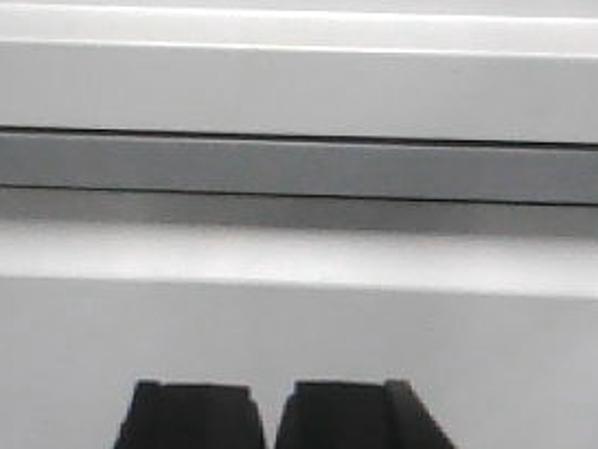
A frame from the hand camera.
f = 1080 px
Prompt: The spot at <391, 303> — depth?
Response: The spot at <391, 303> sits about 0.299 m away.

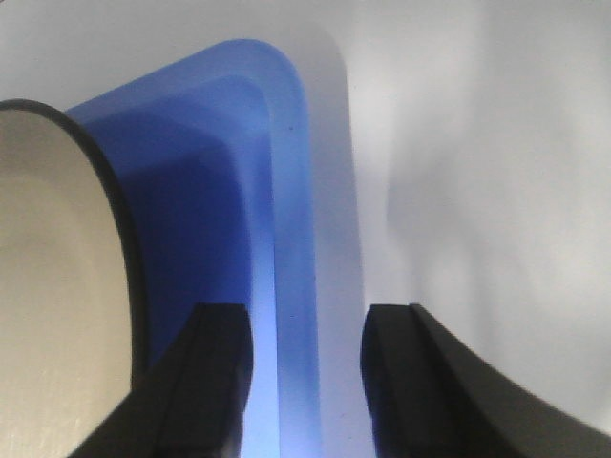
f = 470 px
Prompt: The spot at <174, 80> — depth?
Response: The spot at <174, 80> sits about 0.191 m away.

